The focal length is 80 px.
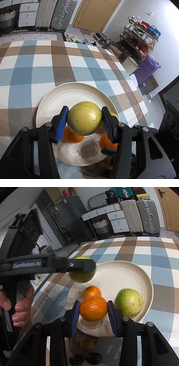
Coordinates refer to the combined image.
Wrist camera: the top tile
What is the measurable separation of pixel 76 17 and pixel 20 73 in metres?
2.434

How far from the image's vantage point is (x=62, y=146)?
0.157 meters

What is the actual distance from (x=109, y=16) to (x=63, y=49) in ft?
8.854

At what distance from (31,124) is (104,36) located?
289.3 centimetres

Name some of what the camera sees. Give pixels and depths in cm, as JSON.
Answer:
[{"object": "large yellow-green citrus fruit", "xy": [84, 118], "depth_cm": 9.4}, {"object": "tabletop", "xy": [22, 71], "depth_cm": 20.8}]

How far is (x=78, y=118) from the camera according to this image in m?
0.093

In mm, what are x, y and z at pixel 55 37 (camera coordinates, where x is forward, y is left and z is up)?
(1271, 618, 955)

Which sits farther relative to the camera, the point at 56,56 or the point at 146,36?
the point at 146,36

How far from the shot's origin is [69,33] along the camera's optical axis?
5.264 feet

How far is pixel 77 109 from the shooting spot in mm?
101

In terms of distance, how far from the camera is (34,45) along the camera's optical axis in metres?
0.289

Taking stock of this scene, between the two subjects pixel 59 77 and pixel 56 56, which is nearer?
pixel 59 77

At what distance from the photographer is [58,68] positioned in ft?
0.925

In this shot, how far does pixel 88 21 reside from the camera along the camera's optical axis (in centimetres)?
193.5

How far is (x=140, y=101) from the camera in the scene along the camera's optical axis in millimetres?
408

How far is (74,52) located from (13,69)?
281 mm

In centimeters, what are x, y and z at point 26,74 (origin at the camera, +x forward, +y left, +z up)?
(21.1, 19.9, 4.7)

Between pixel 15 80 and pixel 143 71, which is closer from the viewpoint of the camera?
pixel 15 80
